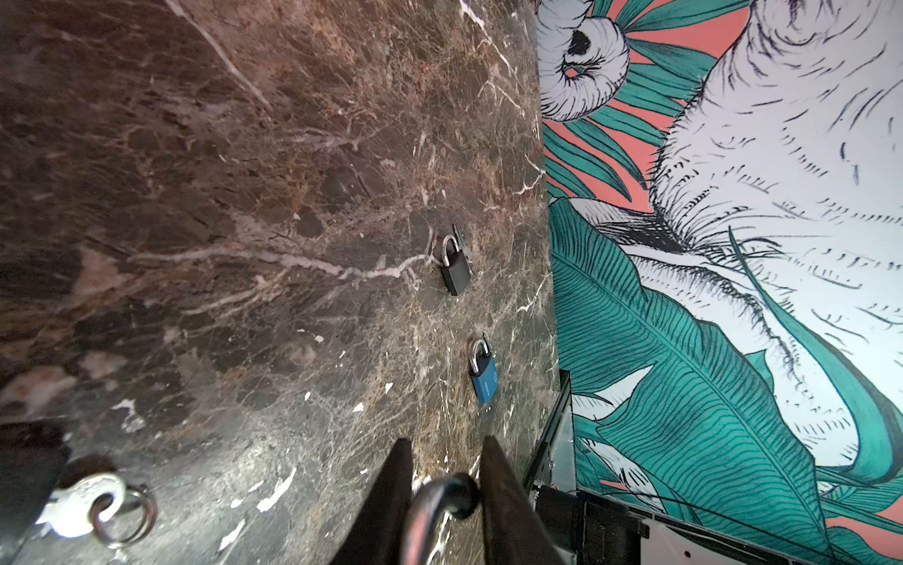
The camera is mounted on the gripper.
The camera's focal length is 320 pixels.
Q1. As seen in the frame, on which horizontal side of the silver key are the fingertips?
A1. right

Q2. Image question: is the small blue padlock @ [484, 373] up or down from the dark padlock @ [456, 267]?
A2. down

Q3. In the frame, are the jaws right or left of the dark padlock @ [456, 267]?
A3. left

Q4. State which side of the image the small blue padlock @ [484, 373] should be moved toward to align with the gripper.
A4. left

